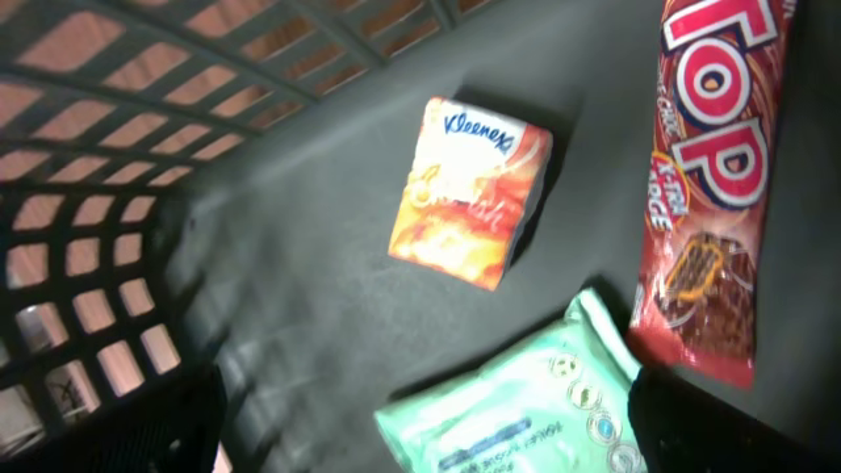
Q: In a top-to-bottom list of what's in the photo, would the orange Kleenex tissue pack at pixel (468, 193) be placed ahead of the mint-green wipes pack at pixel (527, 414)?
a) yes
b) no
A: a)
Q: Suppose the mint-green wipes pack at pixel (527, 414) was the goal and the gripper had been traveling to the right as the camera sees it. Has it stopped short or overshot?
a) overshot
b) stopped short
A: b)
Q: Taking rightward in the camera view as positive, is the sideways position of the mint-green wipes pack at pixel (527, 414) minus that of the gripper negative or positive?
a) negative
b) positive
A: b)
